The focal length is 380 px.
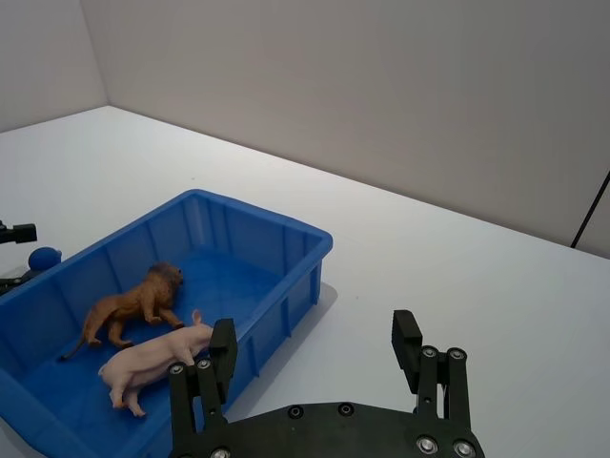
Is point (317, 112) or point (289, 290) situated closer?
point (289, 290)

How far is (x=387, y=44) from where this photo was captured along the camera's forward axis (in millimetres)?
455

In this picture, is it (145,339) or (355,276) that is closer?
(145,339)

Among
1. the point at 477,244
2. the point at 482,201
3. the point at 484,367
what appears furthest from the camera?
the point at 482,201

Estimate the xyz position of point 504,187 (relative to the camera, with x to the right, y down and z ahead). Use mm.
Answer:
(247, -51, 457)

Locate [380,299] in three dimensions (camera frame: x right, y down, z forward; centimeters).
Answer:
(7.7, 7.0, 37.5)

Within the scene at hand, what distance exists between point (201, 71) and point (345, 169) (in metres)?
0.312

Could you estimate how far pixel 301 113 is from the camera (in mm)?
576

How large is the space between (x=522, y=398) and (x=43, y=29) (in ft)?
3.089

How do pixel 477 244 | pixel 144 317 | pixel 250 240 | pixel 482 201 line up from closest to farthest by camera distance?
pixel 144 317 → pixel 250 240 → pixel 477 244 → pixel 482 201

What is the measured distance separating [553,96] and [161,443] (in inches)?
18.08

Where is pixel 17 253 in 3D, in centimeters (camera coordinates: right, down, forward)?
(-33.1, 2.8, 43.1)

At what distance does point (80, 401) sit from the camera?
28.3 centimetres

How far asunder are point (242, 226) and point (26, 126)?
0.656m

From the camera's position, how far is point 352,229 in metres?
0.472

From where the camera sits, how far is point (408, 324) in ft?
0.547

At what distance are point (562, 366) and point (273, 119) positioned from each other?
50.0 centimetres

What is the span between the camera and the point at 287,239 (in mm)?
363

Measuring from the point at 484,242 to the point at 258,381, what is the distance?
31.0 centimetres

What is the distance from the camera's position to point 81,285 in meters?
0.319

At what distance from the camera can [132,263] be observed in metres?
0.359

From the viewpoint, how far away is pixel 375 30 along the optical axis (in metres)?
0.456

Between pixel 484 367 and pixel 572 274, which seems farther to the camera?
pixel 572 274
